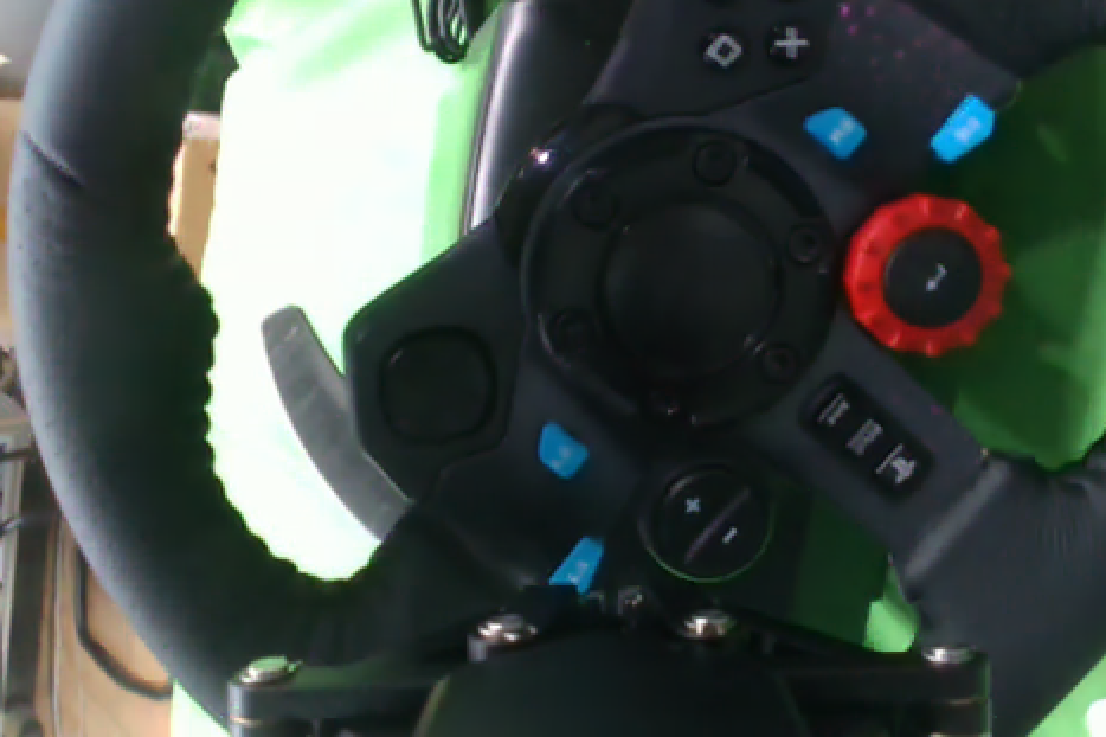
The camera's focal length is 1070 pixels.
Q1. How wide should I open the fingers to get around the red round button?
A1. 3.7 cm

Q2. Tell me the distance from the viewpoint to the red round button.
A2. 24.0 cm

